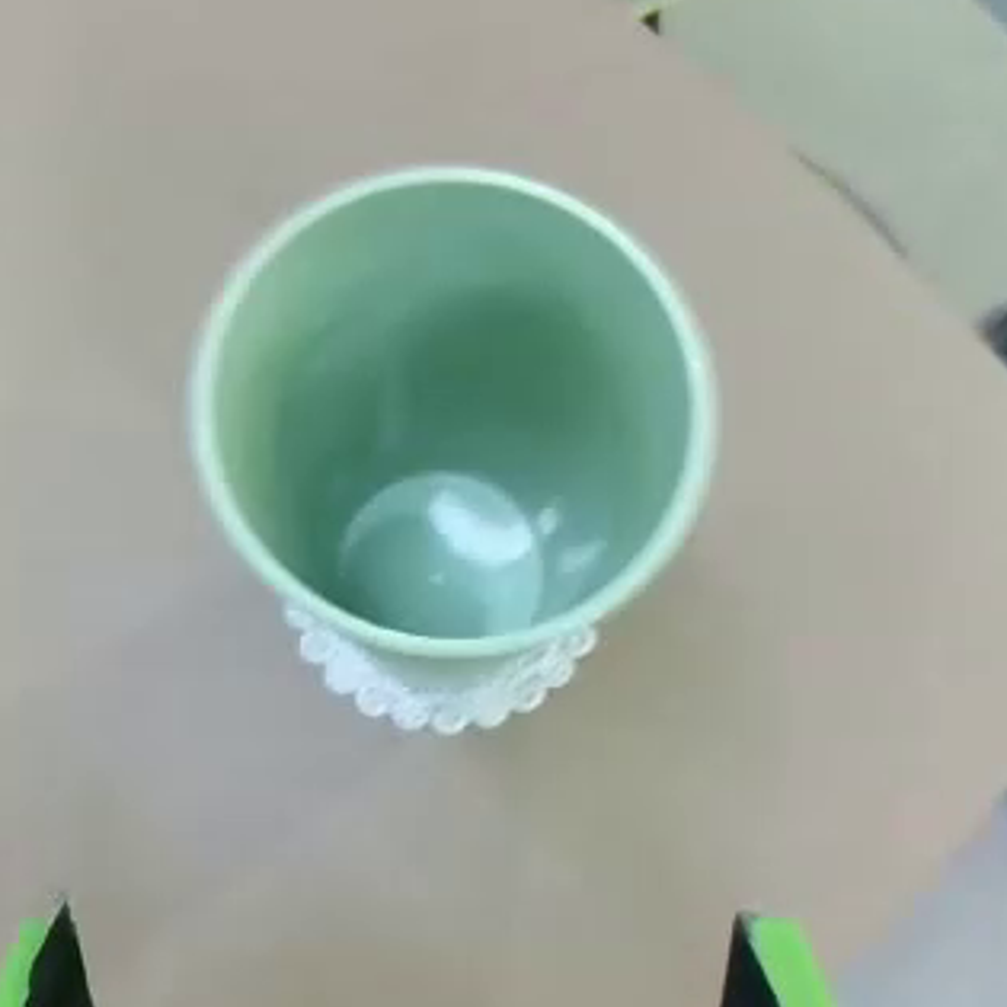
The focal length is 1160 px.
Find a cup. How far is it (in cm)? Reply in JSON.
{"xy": [458, 391], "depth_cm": 28.2}
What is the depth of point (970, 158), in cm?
129.2
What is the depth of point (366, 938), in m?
0.332
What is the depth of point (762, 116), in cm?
131.0
